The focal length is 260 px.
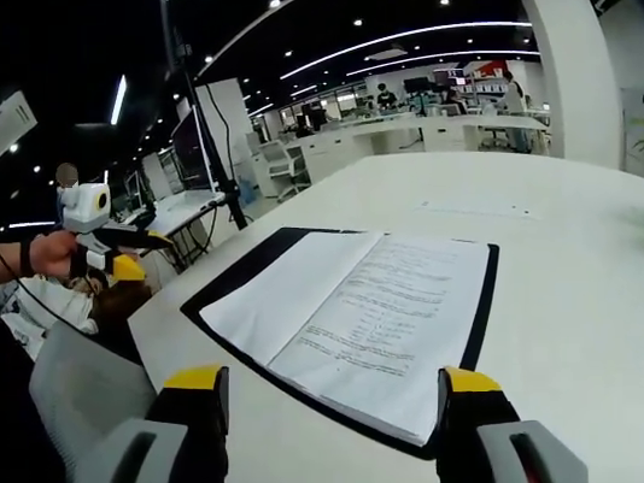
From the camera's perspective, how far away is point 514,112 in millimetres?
3005

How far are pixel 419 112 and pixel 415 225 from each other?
554.8 cm

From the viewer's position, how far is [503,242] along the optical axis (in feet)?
1.082

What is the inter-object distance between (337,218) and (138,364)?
0.527 m

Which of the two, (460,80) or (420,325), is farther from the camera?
(460,80)

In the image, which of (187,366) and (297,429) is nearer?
(297,429)

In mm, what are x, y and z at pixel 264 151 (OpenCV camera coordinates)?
(-806, -1286, 3388)

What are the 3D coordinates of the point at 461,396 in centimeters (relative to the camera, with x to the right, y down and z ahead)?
(4.8, 5.3, 6.6)

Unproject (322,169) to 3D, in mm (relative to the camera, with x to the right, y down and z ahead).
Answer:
(5, -856, 2929)

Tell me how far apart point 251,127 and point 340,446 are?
5109 millimetres

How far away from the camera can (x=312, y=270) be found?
0.412 meters

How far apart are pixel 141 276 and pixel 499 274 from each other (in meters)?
0.463

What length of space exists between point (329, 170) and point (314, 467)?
289.9 cm

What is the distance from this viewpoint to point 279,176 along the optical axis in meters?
3.467

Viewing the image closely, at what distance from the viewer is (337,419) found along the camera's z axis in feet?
0.613

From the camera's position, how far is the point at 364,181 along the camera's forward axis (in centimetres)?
80.8

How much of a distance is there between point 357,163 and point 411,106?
4.936 m

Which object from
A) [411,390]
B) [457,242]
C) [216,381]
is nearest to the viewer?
[216,381]

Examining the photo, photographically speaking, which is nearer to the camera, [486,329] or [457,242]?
[486,329]

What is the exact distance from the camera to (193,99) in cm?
56.7

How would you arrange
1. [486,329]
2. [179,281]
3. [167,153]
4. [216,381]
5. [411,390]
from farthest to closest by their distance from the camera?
[167,153], [179,281], [486,329], [411,390], [216,381]

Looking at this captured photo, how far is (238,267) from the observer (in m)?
0.516

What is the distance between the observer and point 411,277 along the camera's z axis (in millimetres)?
319
